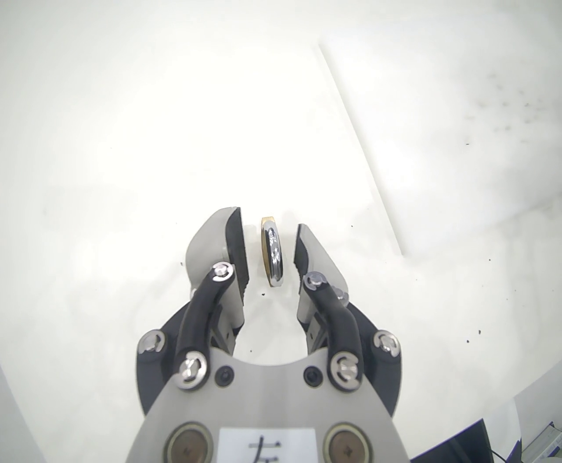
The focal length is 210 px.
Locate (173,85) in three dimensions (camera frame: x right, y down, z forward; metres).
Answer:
(-0.081, -0.119, 0.164)

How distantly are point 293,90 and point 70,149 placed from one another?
0.188 m

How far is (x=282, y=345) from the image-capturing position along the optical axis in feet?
0.539

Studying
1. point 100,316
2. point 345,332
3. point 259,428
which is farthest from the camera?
point 100,316

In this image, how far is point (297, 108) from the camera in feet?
0.550

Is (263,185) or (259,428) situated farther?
(263,185)

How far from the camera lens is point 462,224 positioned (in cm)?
17.1

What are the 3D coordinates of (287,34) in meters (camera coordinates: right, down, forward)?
(0.012, -0.168, 0.169)

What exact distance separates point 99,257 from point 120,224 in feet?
0.103

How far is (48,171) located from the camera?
6.19 inches

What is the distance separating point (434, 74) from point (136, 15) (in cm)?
26.7

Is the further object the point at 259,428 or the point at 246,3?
the point at 246,3

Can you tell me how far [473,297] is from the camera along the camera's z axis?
173 millimetres

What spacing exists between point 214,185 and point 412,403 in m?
0.248

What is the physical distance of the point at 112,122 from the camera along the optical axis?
6.34 inches

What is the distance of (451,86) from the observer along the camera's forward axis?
17.3cm

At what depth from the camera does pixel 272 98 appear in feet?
0.548
